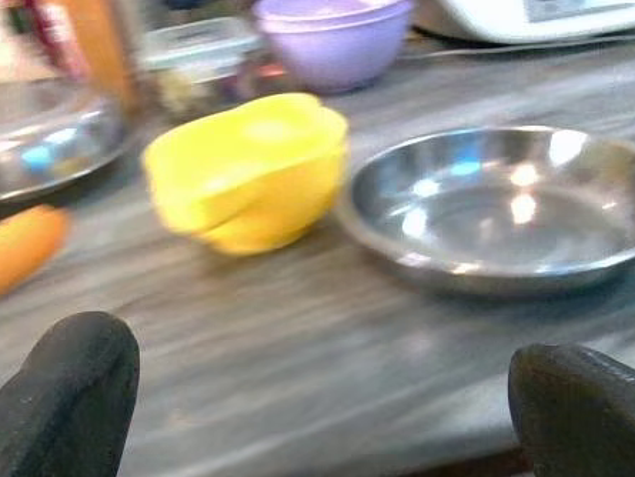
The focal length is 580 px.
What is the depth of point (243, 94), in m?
0.541
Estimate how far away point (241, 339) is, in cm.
27.1
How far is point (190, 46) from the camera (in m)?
0.505
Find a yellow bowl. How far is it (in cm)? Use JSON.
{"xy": [243, 177], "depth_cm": 27.4}
